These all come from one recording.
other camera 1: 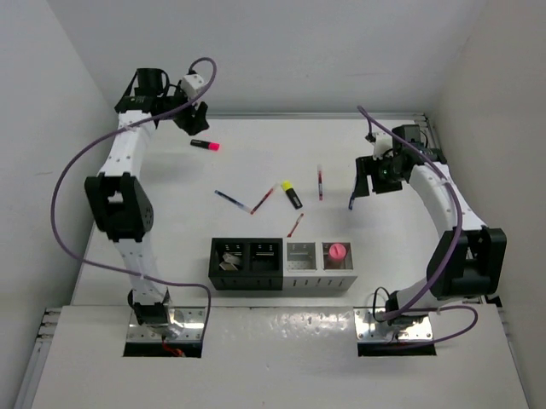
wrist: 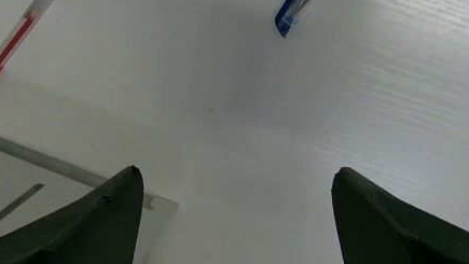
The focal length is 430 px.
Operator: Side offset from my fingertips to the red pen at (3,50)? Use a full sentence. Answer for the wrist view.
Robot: The side offset from the fingertips to the red pen at (3,50) works out to 17.5 centimetres left.
